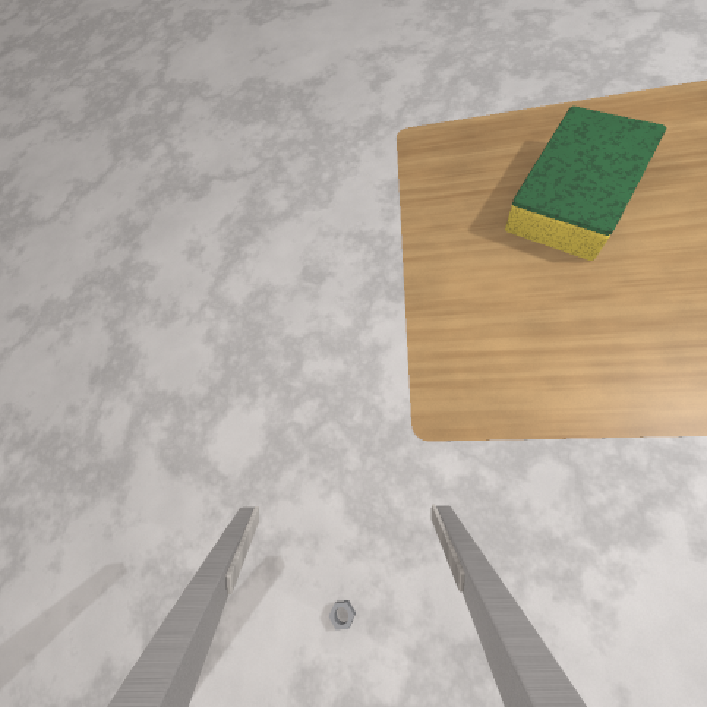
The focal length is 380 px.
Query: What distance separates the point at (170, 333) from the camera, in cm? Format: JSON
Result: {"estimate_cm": 32.4}
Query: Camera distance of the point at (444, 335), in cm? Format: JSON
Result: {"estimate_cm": 28.0}
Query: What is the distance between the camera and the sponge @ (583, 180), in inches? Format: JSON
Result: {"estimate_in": 10.6}
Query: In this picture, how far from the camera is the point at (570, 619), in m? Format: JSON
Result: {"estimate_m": 0.206}
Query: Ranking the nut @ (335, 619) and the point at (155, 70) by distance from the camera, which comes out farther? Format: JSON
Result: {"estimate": "point at (155, 70)"}
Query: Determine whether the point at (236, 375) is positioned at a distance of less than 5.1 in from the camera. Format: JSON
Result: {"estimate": false}
